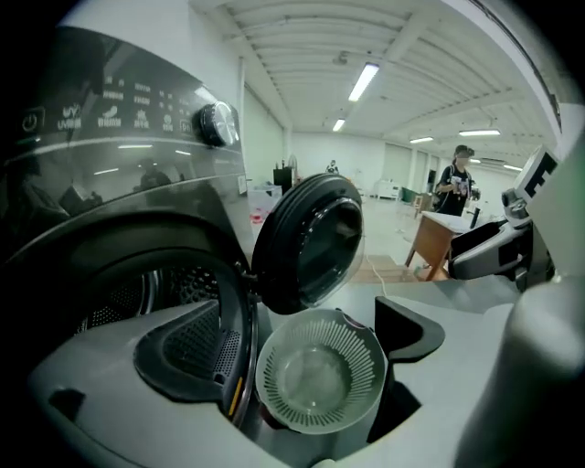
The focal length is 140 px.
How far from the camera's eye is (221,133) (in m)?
0.14

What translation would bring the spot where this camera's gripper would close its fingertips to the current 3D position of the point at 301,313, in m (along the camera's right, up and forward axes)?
(0.010, -0.203, 0.300)

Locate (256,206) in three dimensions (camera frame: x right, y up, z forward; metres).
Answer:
(-0.437, 0.309, 1.484)

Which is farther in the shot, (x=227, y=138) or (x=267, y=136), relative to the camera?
(x=267, y=136)

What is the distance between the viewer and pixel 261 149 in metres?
2.77

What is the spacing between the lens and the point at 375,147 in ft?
15.89

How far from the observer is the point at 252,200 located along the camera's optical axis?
1.48m

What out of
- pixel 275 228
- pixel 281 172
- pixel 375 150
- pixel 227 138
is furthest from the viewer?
pixel 375 150

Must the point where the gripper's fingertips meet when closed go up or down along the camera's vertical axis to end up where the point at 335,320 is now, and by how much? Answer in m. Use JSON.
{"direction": "down", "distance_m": 0.249}

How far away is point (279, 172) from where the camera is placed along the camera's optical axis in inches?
110.46

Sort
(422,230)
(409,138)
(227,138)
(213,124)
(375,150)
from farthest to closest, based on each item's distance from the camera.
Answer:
1. (375,150)
2. (409,138)
3. (422,230)
4. (227,138)
5. (213,124)

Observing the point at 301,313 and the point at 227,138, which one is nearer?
the point at 227,138

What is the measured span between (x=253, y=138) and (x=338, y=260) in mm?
2837

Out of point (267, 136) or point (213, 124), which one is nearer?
point (213, 124)

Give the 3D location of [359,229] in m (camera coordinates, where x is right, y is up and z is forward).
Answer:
(0.237, 0.015, 0.485)

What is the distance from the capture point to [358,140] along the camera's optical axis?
190.44 inches

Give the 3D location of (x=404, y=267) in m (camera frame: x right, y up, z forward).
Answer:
(1.092, -0.338, 1.160)

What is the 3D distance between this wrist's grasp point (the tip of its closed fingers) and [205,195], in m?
0.16

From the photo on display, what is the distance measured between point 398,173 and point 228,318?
7317mm

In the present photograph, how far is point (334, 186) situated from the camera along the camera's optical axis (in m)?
0.33

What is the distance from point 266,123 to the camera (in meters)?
2.87

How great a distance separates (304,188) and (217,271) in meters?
0.23

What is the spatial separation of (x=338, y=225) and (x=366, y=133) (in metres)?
6.51

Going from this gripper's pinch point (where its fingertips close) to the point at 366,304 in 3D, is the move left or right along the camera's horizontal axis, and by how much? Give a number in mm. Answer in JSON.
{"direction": "right", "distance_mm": 422}

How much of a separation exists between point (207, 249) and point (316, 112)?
16.692 feet

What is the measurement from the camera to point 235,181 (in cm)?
22.6

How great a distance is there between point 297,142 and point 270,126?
235.8cm
